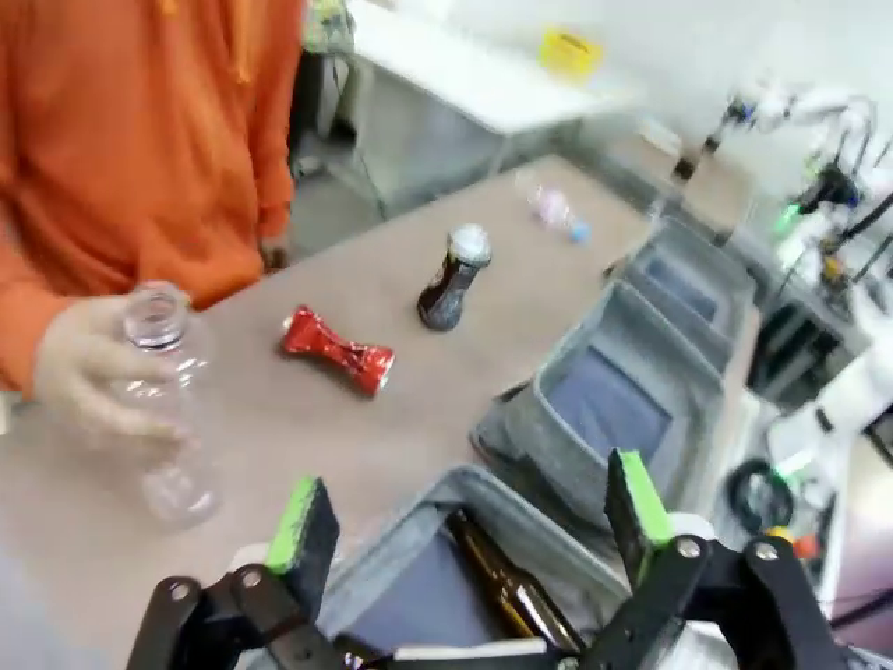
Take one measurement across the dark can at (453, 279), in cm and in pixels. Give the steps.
Actual span ≈ 14.0 cm
Edge pixels: (430, 330), (479, 225)
Span in the image = sqrt((479 - 430)^2 + (330 - 225)^2) = 116 px
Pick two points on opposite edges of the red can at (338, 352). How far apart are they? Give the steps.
Actual span ≈ 12.3 cm
Edge pixels: (283, 324), (388, 377)
Span in the image = sqrt((388 - 283)^2 + (377 - 324)^2) = 118 px
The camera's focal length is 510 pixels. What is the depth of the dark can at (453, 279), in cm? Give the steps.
Depth = focal length * actual span / span in the image = 510 * 14.0 / 116 = 61.6 cm
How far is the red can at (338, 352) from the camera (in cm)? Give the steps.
Depth = focal length * actual span / span in the image = 510 * 12.3 / 118 = 53.2 cm
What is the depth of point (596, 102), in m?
1.677
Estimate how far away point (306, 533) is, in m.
0.118
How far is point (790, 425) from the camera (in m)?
0.829
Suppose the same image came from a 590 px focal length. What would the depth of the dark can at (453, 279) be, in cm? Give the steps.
Depth = focal length * actual span / span in the image = 590 * 14.0 / 116 = 71.2 cm
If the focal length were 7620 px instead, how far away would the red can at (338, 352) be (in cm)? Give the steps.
Depth = focal length * actual span / span in the image = 7620 * 12.3 / 118 = 794.3 cm
